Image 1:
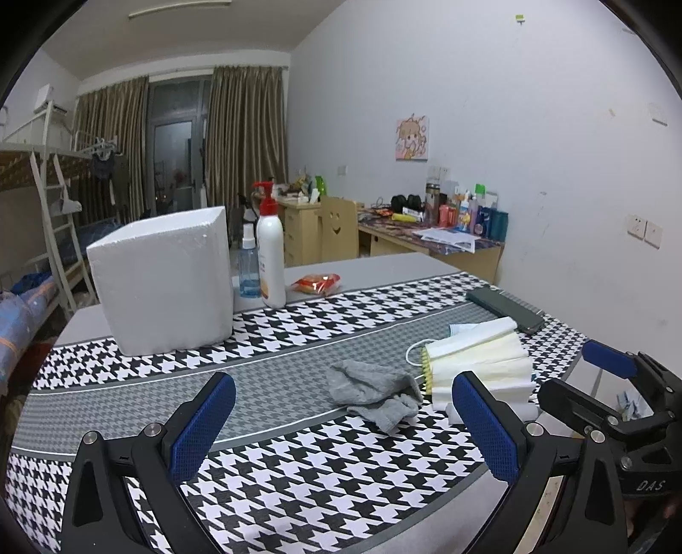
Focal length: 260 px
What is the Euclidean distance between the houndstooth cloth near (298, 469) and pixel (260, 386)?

approx. 0.11 m

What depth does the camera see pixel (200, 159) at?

approx. 2.93 m

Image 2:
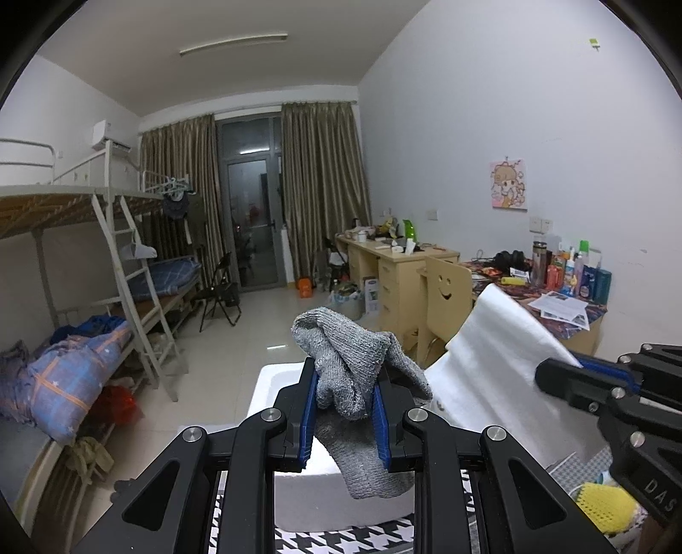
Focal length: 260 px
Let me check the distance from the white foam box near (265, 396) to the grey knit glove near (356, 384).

approx. 0.21 m

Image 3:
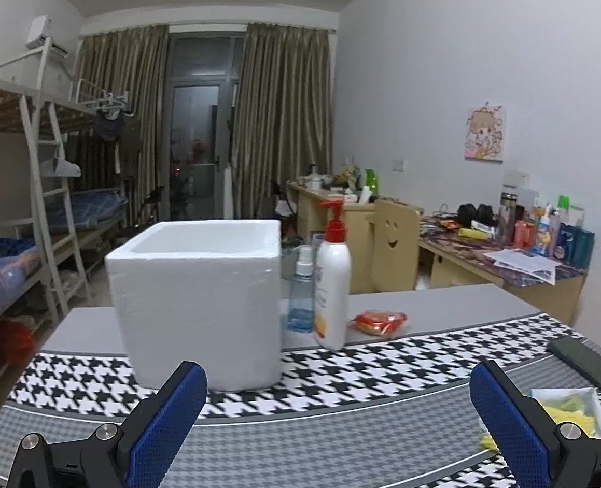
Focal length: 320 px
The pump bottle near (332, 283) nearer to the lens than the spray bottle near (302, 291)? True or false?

true

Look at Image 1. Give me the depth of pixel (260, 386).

approx. 0.26 m

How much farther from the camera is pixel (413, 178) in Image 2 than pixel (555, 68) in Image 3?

1.41 m

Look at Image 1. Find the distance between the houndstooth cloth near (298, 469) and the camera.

approx. 0.18 m

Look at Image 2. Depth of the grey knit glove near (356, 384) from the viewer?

approx. 0.10 m

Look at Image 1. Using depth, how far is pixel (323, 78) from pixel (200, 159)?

approx. 2.01 m

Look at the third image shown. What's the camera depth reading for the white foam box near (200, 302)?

approx. 0.29 m

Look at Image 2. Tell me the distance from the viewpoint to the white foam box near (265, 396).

approx. 0.27 m

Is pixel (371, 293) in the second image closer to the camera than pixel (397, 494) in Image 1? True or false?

false

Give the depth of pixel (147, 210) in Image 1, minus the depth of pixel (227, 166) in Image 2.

-1.07 m

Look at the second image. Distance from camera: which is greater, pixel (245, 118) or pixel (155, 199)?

pixel (245, 118)

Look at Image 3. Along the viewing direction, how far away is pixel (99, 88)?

approx. 2.77 m

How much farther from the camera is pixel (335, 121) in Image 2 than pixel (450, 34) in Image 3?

1.60 m

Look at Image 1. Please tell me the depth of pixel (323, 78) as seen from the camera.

approx. 2.10 m

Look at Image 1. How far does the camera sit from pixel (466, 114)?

approx. 1.03 m

